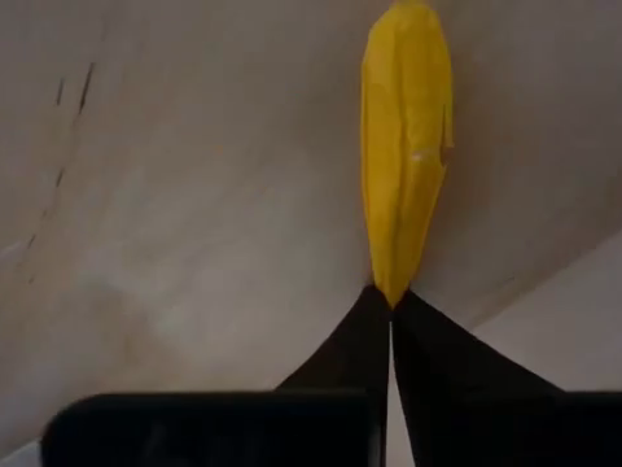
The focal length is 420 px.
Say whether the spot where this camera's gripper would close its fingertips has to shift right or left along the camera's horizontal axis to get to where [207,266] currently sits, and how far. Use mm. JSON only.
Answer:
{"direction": "left", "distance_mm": 47}

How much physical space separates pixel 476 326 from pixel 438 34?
0.248 ft

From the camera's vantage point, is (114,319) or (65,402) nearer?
(114,319)

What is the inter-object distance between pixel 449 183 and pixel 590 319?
57mm

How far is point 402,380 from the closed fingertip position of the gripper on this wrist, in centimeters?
2.2

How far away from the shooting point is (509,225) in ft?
0.306

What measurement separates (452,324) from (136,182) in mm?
78

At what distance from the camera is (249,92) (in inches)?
3.42

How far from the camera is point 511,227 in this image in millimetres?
94

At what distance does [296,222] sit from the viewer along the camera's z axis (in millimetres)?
102

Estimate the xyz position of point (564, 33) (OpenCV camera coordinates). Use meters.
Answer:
(0.045, -0.036, 0.071)

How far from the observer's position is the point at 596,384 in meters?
0.117

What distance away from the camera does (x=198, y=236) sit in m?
0.109

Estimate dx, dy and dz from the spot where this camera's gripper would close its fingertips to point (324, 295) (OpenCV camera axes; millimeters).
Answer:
(-17, -3, 6)

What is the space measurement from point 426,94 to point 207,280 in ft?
0.245

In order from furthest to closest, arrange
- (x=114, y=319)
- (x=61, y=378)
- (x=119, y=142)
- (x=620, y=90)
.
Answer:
(x=61, y=378), (x=114, y=319), (x=119, y=142), (x=620, y=90)

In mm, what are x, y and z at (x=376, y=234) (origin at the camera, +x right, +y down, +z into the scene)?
(15, 0, 93)

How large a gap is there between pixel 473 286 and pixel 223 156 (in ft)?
0.226

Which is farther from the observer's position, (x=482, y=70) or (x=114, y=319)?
(x=114, y=319)

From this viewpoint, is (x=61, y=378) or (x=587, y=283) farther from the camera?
(x=61, y=378)

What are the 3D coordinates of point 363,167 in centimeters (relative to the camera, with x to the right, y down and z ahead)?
(1.1, -1.4, 8.9)

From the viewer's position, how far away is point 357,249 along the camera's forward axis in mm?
104

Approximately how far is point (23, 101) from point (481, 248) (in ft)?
0.353

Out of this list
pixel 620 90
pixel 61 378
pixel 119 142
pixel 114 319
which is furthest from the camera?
pixel 61 378

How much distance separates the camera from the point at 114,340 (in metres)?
0.136

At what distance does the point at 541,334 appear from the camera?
0.110 m

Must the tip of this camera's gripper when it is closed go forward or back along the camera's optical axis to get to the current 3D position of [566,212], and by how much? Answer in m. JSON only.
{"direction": "back", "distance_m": 0.018}
